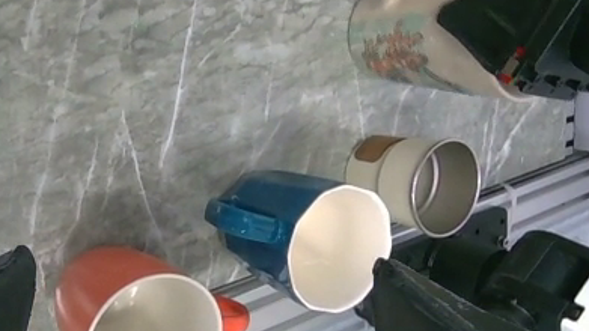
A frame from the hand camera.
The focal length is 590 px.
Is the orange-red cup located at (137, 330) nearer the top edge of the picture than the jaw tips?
No.
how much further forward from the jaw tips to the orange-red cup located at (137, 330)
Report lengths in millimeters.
Around 98 mm forward.
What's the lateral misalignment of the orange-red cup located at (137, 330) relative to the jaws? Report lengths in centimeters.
For the orange-red cup located at (137, 330): 5.3 cm left.
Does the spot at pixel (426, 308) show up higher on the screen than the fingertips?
No.
